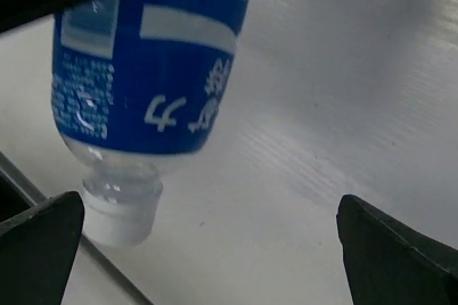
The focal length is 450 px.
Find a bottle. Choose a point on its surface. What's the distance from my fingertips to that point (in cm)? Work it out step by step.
Where the fingertips would meet: pixel (207, 204), depth ≈ 14.9 cm
Bottle: pixel (142, 52), depth ≈ 14.2 cm
Forward = object depth - fingertip depth = 14.2 - 14.9 = -0.7 cm
Right of the fingertips ≈ -2.0 cm
Down from the fingertips ≈ -4.9 cm
Distance = √(forward² + right² + down²) = √((-0.7)² + (-2.0)² + (-4.9)²) = 5.3 cm
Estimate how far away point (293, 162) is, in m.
0.292
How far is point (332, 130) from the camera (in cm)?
27.2
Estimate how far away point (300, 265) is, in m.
0.303
